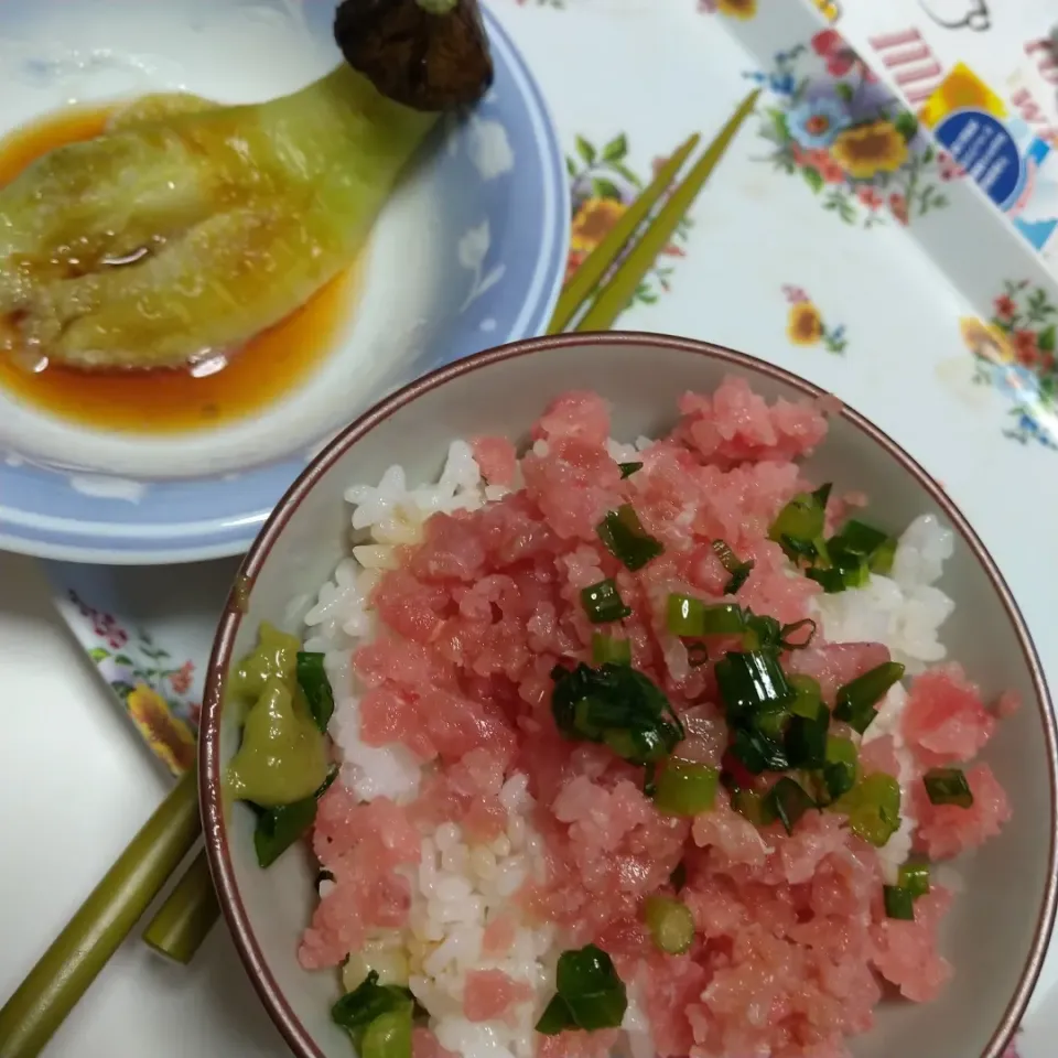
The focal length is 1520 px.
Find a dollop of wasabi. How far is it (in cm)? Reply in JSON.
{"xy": [278, 749], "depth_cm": 20.2}
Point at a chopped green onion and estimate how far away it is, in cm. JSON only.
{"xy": [615, 711], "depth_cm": 19.7}
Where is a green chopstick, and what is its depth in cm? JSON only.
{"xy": [660, 229], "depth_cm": 27.1}
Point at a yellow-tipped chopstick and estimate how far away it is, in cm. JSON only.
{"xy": [602, 314], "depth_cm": 25.9}
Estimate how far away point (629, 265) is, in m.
0.266
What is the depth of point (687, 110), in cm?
29.6
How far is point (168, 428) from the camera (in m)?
0.258
